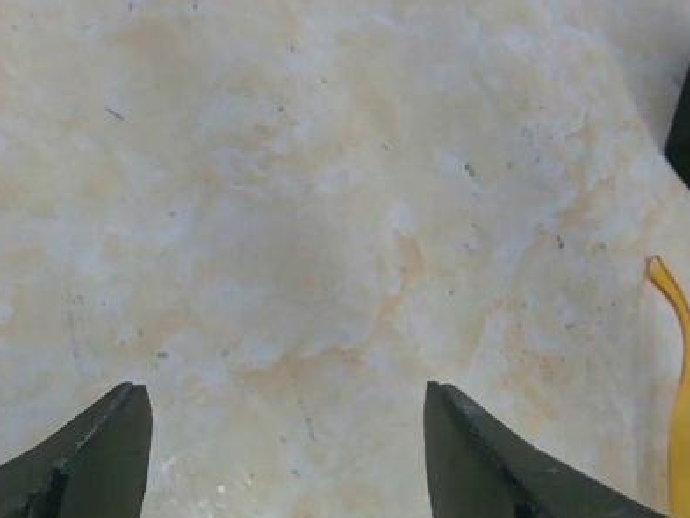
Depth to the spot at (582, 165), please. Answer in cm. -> 38.4 centimeters.
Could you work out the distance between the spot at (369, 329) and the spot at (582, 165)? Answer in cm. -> 16.0 centimeters.
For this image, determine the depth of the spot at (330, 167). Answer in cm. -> 30.1 centimeters.
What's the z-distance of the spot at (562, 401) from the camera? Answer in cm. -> 33.1 centimeters.
